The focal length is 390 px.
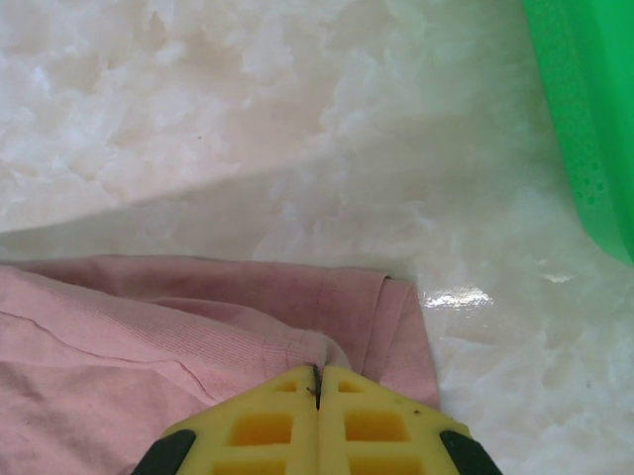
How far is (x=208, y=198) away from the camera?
0.20 meters

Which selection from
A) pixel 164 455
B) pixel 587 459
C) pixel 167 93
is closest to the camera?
pixel 164 455

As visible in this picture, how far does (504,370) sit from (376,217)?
0.300 ft

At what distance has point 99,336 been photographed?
7.13 inches

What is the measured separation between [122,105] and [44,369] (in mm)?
150

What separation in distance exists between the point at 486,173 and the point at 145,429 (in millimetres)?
213

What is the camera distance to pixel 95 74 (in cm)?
21.7

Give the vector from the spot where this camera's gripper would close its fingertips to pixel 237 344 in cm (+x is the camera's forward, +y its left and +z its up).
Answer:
(4.7, 2.9, -0.2)

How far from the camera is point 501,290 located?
179 millimetres

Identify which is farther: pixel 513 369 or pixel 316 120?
pixel 316 120

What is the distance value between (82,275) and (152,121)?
0.299 feet

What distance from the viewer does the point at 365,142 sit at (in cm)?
19.2

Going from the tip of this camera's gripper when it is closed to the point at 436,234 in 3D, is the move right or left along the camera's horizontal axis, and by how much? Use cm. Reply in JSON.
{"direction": "right", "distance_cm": 5.6}

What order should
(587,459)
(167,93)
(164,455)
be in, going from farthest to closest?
1. (167,93)
2. (587,459)
3. (164,455)

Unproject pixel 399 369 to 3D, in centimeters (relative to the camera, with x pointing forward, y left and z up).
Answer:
(18.2, -3.9, -6.0)

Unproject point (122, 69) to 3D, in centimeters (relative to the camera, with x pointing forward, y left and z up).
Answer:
(21.5, 10.8, 9.6)

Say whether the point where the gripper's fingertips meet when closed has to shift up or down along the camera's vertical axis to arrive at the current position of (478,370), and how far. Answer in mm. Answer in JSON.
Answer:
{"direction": "down", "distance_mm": 24}

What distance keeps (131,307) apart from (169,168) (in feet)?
0.25

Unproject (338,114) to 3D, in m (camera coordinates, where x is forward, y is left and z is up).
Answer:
(0.195, -0.011, 0.064)

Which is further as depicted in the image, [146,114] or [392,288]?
[146,114]

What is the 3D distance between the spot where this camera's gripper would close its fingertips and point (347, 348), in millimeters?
93

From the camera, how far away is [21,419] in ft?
0.68

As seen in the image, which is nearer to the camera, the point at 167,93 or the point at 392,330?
the point at 392,330

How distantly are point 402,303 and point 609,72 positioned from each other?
0.390 feet

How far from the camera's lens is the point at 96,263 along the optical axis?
0.21m

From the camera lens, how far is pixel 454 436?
2.40 inches

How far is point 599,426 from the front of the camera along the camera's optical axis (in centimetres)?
16.9
